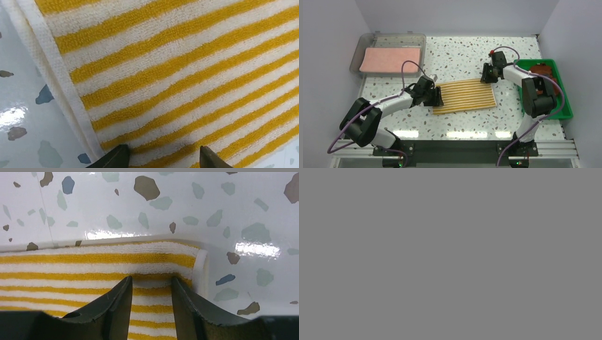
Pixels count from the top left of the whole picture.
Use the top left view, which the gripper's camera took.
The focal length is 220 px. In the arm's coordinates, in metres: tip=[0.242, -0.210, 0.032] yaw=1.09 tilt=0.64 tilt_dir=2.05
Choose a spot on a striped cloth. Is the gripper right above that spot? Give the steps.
Striped cloth: at (206, 60)
Going straight down, the gripper lands at: (154, 139)
Offset right in the picture ≈ 0.040 m
Offset up in the picture ≈ 0.056 m
Picture right, in the arm's axes = (cos(yaw), sin(yaw)) = (cos(1.09), sin(1.09)) = (0.462, 0.887)
Picture up, in the arm's axes = (-sin(yaw), cos(yaw)) = (-0.887, 0.462)
Move = offset right × picture right + offset up × picture up = 0.040 × (0.462, 0.887) + 0.056 × (-0.887, 0.462) = (-0.031, 0.061) m
New position = tip + move = (0.242, -0.210) + (-0.031, 0.061) = (0.211, -0.149) m
Length of the move = √((-0.031)² + 0.061²) = 0.068 m
Lined up (within 0.02 m)? 0.068 ≥ 0.02, so no
